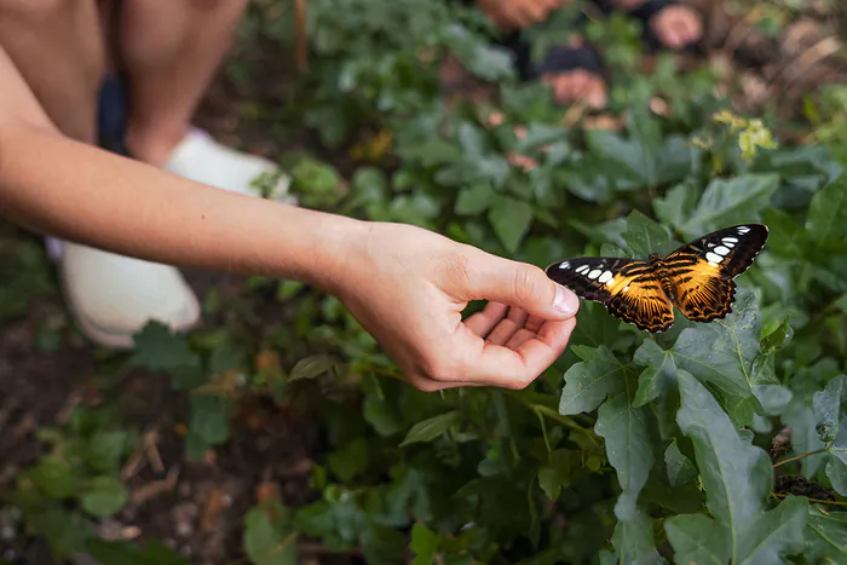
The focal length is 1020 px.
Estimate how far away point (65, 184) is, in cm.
39.7
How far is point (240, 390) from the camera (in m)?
0.54
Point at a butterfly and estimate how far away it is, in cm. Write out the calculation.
Location: (667, 280)
Edges: (553, 280), (764, 246)
Apparent span = √((764 - 553)² + (280 - 246)²) = 214 px
Real span ≈ 7.6 cm
Distance = focal length × real span / apparent span = 1020 × 7.6 / 214 = 36.2 cm
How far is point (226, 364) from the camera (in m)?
0.54
